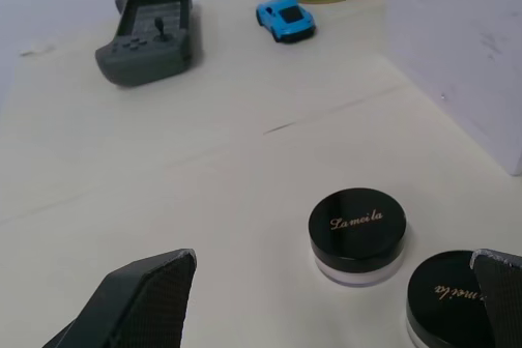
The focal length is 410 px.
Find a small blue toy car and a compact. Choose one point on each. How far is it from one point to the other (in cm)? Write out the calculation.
Small blue toy car: at (288, 22), depth ≈ 42.4 cm
Compact: at (356, 227), depth ≈ 21.8 cm
Gap across the image ≈ 21.6 cm
Depth gap = 42.4 − 21.8 = 20.6 cm
Distance = √(gap across the image² + depth gap²) = √(21.6² + 20.6²) = 29.8 cm
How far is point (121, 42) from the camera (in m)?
0.407
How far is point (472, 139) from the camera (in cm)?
29.1
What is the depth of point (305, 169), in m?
0.295
